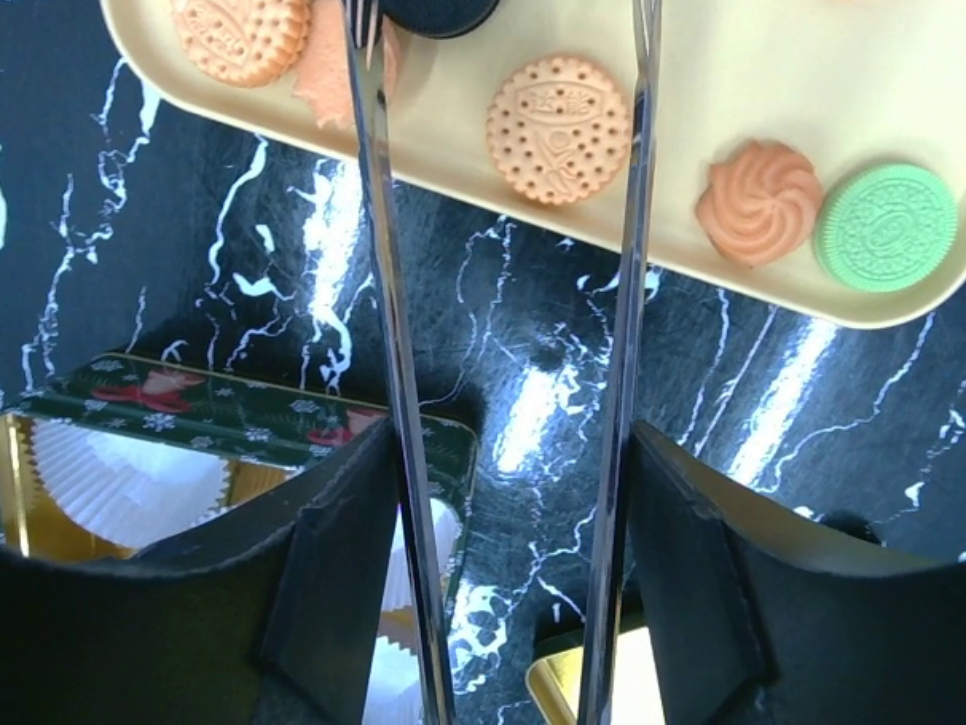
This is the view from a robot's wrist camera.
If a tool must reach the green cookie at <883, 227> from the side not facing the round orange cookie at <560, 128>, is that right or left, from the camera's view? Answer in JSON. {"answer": "right"}
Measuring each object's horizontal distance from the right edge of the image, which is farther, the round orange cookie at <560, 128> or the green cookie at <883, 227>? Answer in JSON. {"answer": "the round orange cookie"}
